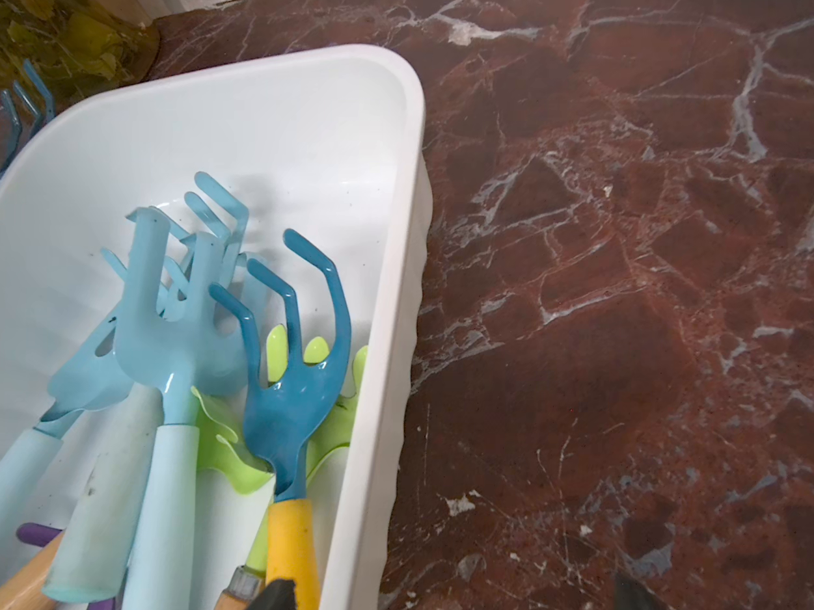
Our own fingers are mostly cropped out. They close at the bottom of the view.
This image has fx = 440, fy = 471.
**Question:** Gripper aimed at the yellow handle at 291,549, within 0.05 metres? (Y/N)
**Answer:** N

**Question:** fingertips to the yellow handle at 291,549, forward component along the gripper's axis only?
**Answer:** 0.058 metres

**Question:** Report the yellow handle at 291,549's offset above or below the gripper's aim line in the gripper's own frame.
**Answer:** down by 0.054 metres

